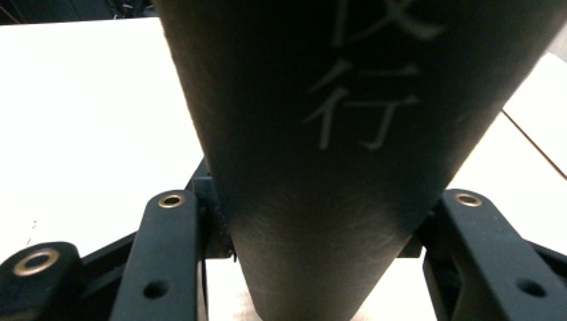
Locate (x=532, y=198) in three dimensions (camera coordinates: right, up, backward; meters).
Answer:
(0.131, -0.020, -0.151)

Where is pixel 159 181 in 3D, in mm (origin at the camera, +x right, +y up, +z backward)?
(-67, -11, -157)

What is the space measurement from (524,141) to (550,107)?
0.144ft

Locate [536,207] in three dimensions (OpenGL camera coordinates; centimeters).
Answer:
(13.0, -2.4, -14.7)

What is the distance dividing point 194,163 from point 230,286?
0.240 feet

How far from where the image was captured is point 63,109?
196 millimetres

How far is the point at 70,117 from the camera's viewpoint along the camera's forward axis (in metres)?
0.19

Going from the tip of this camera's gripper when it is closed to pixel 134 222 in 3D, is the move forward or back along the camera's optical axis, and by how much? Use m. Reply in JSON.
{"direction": "forward", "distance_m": 0.029}

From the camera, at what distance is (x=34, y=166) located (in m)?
0.16

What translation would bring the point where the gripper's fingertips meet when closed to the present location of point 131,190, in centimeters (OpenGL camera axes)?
(-9.0, -1.4, -4.1)

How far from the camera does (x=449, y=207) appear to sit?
0.07 metres

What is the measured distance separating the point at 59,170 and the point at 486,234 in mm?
197

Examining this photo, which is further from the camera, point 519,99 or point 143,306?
point 519,99

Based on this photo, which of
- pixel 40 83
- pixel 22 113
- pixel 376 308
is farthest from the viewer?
pixel 40 83

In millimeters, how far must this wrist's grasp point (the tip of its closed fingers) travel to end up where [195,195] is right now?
49

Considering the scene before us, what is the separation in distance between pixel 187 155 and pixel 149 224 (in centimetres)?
10.8

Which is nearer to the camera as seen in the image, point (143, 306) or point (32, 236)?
point (143, 306)

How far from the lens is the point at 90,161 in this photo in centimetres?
16.6

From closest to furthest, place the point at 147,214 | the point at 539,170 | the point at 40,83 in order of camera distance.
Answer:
the point at 147,214 → the point at 539,170 → the point at 40,83

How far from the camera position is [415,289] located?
12.1 cm

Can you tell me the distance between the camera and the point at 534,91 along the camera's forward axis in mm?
208

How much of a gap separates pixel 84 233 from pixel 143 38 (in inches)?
7.61

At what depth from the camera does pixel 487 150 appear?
0.17 m

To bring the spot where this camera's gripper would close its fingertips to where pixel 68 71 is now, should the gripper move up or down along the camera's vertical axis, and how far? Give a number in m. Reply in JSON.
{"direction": "up", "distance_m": 0.072}

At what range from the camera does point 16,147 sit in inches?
6.78

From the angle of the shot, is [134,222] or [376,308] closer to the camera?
[376,308]
